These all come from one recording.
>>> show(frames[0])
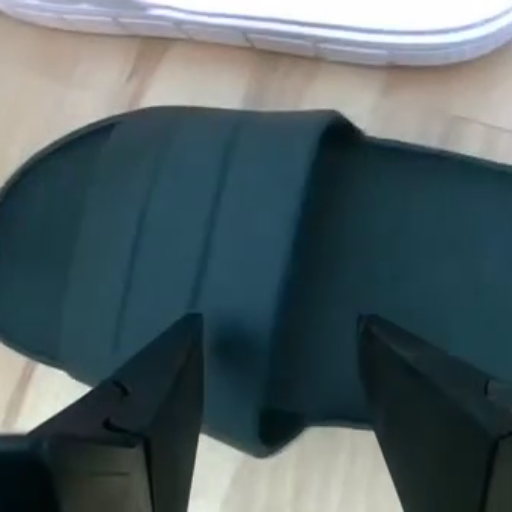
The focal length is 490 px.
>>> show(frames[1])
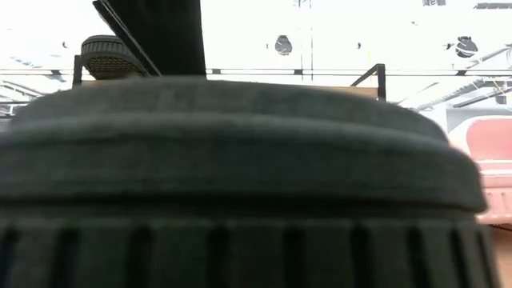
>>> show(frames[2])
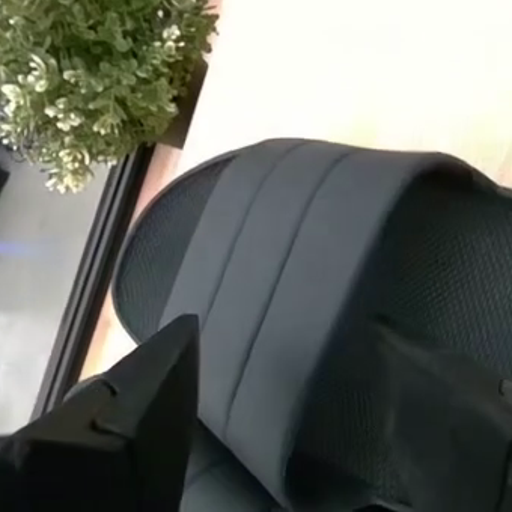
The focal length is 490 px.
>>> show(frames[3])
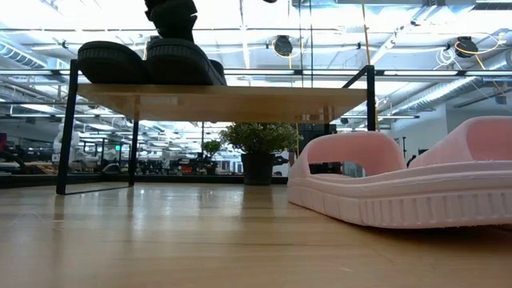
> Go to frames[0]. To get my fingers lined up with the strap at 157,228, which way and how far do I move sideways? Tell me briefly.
Best guess: 32 millimeters to the left.
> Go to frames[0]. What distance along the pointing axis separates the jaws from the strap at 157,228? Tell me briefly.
Approx. 31 millimeters.
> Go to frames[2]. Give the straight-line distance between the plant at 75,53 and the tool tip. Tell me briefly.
The gap is 226 millimeters.
